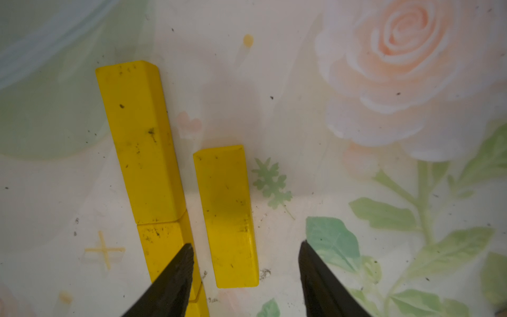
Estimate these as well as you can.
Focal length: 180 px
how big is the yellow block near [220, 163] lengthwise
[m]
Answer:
0.091 meters
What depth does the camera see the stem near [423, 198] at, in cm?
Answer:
11.8 centimeters
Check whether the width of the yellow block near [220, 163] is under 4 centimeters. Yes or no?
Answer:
Yes
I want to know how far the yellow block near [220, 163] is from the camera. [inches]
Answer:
4.2 inches
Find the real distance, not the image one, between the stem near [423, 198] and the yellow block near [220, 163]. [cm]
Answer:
13.5 centimeters
